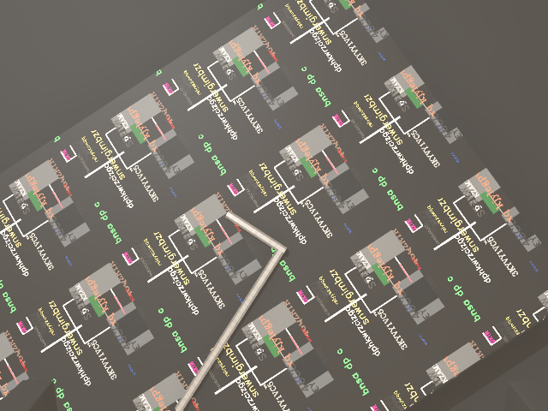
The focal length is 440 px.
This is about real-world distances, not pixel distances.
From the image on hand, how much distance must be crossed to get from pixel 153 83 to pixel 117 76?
0.040m

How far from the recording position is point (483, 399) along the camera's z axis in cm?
18.9

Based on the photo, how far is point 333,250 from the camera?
17.3cm

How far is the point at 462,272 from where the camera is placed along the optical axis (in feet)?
0.556

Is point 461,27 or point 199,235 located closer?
point 199,235

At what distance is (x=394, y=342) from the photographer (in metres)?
0.168

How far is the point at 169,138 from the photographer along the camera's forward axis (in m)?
0.182

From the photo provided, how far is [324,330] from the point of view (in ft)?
0.559

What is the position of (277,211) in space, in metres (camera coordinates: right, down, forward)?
(0.002, 0.003, 0.176)

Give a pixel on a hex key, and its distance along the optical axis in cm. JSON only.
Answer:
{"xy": [241, 308], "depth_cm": 17.0}

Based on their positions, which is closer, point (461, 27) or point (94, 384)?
point (94, 384)

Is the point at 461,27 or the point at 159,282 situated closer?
the point at 159,282

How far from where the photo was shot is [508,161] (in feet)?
0.651

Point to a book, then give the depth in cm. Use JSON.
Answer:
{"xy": [302, 171], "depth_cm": 17.7}

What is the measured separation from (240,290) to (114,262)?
5.2 centimetres

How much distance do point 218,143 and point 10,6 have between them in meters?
0.137

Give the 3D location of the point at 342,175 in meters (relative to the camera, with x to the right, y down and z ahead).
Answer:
(0.027, -0.012, 0.176)

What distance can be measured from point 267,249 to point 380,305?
49 mm

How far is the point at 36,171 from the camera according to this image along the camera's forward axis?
0.602 ft
